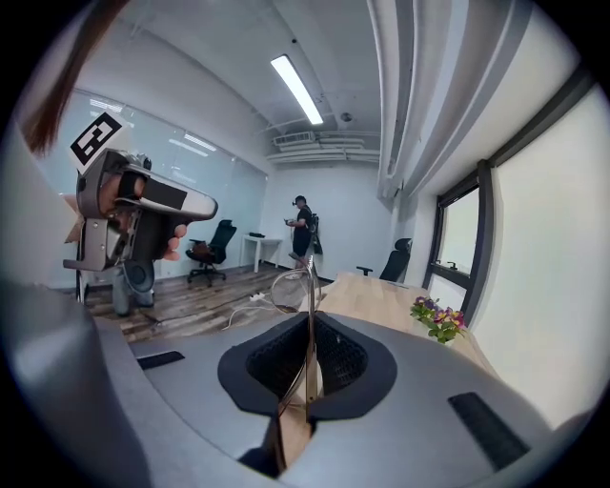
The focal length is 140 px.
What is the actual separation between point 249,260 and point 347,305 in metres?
3.32

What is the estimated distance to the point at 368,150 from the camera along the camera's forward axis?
7.650 ft

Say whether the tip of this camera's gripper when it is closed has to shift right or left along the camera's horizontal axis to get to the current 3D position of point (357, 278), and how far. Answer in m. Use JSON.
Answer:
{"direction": "right", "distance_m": 0.394}

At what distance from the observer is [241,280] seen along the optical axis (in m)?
2.44

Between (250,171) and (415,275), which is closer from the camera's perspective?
(415,275)

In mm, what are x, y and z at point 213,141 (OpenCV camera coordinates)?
(-1773, -1841, 2023)

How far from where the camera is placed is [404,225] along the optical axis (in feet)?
7.08

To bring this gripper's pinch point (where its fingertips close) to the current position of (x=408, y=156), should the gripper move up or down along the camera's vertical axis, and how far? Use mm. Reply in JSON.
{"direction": "up", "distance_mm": 916}

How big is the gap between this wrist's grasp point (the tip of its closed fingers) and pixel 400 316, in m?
0.67

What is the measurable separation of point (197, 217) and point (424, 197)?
213.5 centimetres

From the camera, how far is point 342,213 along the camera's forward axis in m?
3.00

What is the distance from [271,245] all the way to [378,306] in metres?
3.35

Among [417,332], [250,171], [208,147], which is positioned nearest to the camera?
[417,332]

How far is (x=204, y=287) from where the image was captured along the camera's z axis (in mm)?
1822

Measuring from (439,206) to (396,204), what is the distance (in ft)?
2.80

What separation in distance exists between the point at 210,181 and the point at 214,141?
2.495 ft

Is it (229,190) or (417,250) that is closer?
(417,250)

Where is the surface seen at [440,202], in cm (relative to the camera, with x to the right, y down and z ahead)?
(155.9, -47.1, 134.2)

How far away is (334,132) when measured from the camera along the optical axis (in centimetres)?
247.5

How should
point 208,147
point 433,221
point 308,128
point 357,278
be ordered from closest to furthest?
point 357,278 < point 433,221 < point 208,147 < point 308,128

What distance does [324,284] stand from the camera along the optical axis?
2.99m

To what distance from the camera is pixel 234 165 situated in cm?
262.6

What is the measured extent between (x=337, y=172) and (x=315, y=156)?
0.60m

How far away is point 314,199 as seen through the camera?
10.666ft

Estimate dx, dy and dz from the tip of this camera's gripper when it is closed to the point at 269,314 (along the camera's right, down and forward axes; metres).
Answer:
(-0.512, 0.855, 1.549)

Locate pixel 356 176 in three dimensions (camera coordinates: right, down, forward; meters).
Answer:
(1.001, -1.409, 2.880)

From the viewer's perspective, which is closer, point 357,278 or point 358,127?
point 357,278
